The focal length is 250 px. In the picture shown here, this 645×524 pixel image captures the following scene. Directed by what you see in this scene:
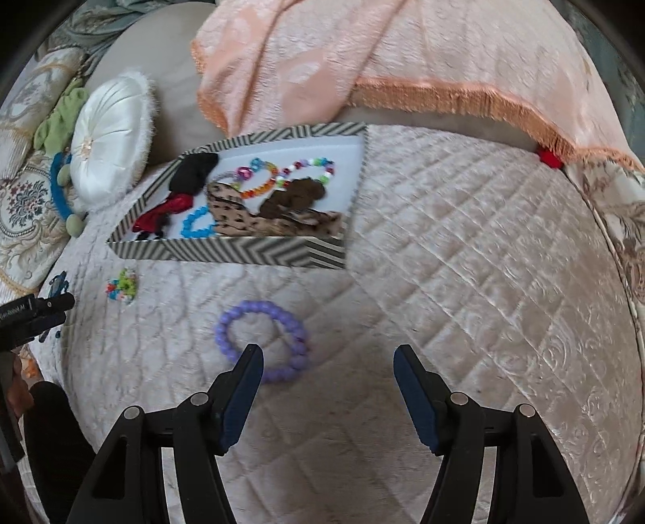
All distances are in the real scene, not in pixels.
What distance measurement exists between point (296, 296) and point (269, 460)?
117 millimetres

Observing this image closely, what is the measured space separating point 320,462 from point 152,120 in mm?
654

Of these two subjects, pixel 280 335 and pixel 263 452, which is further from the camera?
pixel 280 335

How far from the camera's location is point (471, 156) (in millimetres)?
267

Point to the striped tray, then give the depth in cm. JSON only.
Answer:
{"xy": [250, 252], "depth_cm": 19.3}

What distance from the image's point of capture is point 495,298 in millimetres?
154

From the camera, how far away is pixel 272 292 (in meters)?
0.192

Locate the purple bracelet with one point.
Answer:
(264, 341)

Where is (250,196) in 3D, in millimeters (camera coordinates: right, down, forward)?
(-86, -105, 268)

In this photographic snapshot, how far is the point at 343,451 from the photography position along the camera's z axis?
4.63 inches

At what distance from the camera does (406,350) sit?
0.342 ft

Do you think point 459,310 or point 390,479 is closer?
point 390,479

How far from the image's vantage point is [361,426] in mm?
125

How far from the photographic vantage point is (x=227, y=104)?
36.0 cm

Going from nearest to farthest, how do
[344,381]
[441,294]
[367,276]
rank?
1. [344,381]
2. [441,294]
3. [367,276]

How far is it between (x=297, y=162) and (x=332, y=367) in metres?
0.252

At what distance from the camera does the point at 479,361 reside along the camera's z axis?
132mm

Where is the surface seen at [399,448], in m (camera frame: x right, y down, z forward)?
(0.042, 0.091, 0.113)

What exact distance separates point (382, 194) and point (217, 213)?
16.5 cm
